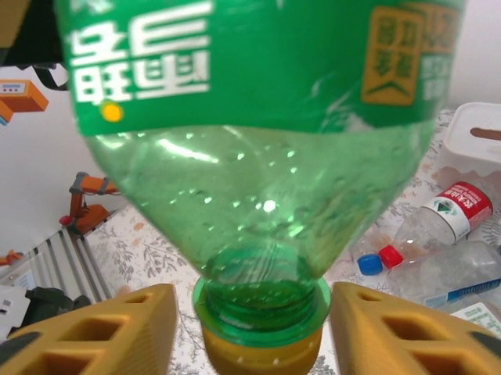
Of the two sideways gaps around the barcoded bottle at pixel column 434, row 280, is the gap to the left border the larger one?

Yes.

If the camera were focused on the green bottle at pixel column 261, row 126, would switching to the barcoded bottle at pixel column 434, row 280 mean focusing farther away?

Yes.

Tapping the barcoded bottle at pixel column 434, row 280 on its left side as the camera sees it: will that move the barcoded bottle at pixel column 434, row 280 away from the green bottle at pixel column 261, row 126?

Yes.

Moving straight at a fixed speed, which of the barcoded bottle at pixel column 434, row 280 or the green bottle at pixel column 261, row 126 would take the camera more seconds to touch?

The barcoded bottle.

